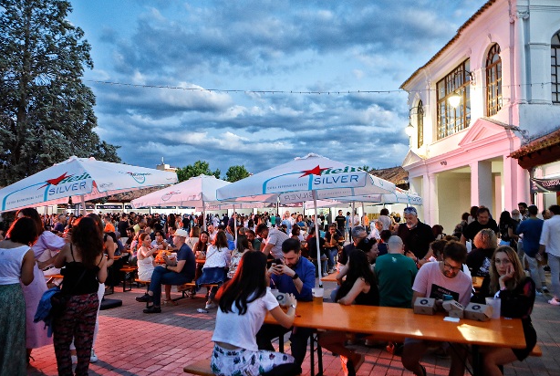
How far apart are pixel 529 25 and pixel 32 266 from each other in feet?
49.9

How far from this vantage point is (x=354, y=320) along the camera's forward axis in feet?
12.0

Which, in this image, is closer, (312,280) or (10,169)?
(312,280)

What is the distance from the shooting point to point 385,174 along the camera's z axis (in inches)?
1133

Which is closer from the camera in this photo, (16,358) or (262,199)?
(16,358)

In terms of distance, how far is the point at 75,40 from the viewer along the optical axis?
2493cm

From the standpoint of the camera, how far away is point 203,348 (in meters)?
5.55

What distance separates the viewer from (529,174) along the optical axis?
12.9 metres

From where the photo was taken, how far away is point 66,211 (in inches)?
1322

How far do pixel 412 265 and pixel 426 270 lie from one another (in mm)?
470

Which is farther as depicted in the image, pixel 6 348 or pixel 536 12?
pixel 536 12

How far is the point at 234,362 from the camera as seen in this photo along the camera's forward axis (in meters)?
3.12

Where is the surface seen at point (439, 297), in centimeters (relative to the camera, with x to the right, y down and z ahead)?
(155, 106, 405)

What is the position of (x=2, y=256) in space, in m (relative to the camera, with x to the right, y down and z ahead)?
(-2.60, 0.65, 4.05)

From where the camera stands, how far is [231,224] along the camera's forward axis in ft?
68.6

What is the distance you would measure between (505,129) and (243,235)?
9524 mm

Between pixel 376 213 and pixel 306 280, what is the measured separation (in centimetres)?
2831

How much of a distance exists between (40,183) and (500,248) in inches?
272

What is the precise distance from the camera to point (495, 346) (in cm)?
300

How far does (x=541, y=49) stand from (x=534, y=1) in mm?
1608

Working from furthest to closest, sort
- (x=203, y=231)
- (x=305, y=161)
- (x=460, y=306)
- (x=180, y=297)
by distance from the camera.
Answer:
(x=203, y=231) > (x=180, y=297) > (x=305, y=161) > (x=460, y=306)

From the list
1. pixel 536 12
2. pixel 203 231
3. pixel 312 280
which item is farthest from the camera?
pixel 536 12

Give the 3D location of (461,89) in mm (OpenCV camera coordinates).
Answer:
(7631, -4106, 17461)
